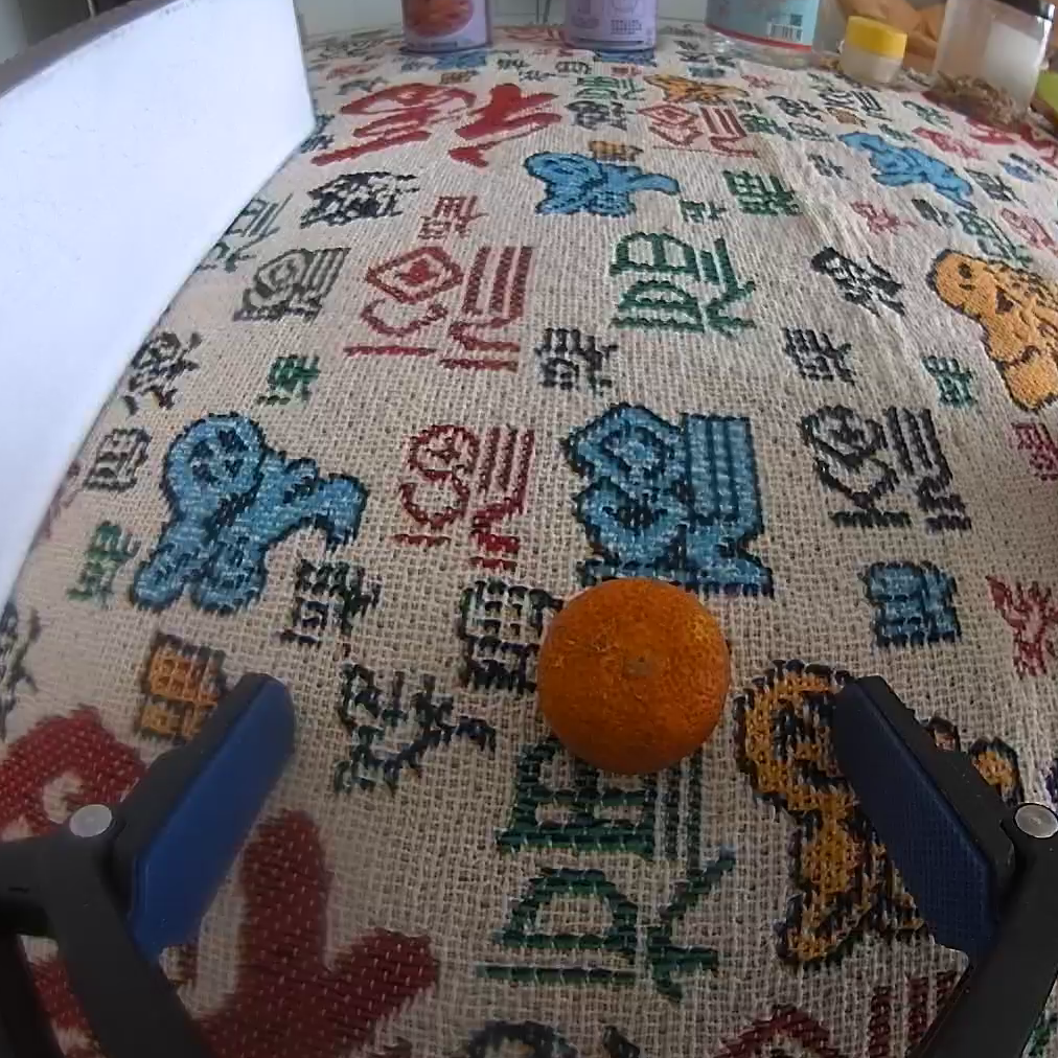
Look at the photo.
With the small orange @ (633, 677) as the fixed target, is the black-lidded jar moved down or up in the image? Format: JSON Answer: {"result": "down"}
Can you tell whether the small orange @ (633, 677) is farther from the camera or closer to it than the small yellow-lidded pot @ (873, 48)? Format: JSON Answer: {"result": "closer"}
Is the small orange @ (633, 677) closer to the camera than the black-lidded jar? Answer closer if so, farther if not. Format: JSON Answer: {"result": "closer"}
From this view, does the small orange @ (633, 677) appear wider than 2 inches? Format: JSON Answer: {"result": false}
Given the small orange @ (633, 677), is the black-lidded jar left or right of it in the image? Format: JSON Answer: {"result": "right"}
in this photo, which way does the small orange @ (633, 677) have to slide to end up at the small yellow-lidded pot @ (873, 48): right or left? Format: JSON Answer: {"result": "right"}
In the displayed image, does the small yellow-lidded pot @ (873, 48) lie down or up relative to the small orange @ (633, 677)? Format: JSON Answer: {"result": "up"}
